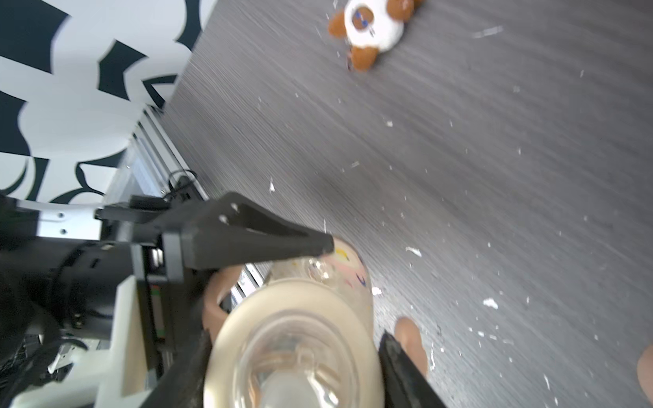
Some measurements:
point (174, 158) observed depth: 0.487m.
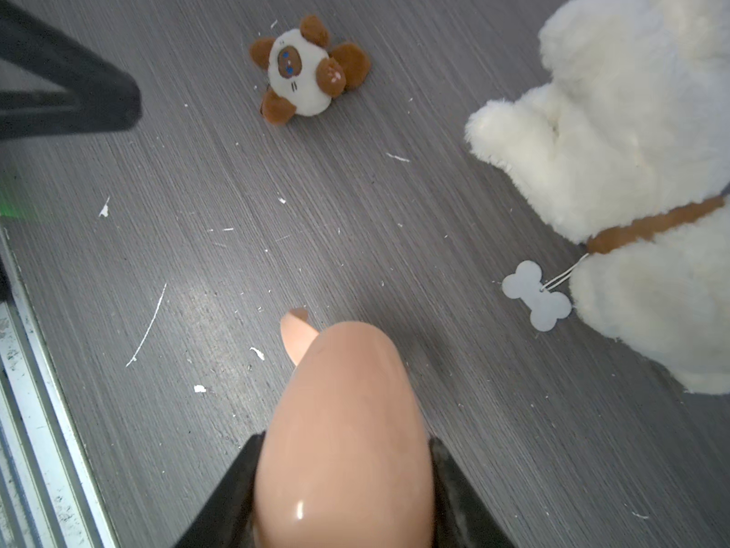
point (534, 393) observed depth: 0.261m.
